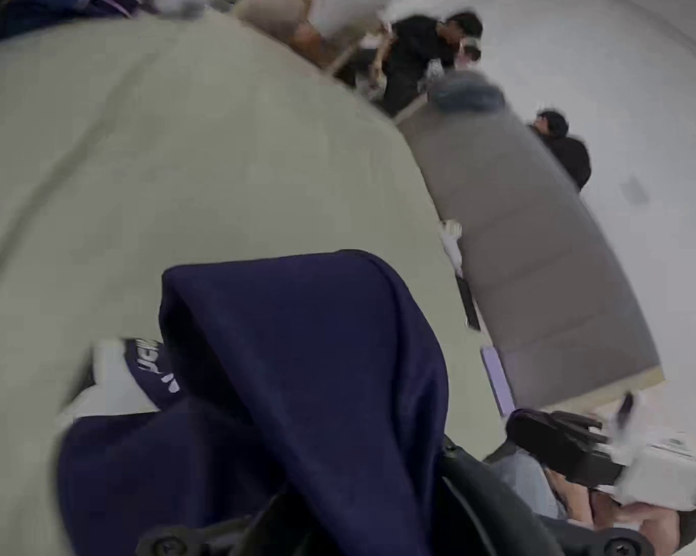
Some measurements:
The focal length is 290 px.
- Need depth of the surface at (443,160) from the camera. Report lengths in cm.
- 84.8 cm or so.
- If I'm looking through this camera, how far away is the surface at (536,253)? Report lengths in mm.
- It's about 586 mm away.
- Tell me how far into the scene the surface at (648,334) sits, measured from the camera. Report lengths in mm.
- Estimated at 370 mm.
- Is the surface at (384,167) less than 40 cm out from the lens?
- No
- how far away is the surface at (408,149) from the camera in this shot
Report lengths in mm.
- Roughly 976 mm from the viewpoint.
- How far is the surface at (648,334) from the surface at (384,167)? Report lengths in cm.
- Roughly 73.4 cm in a straight line.
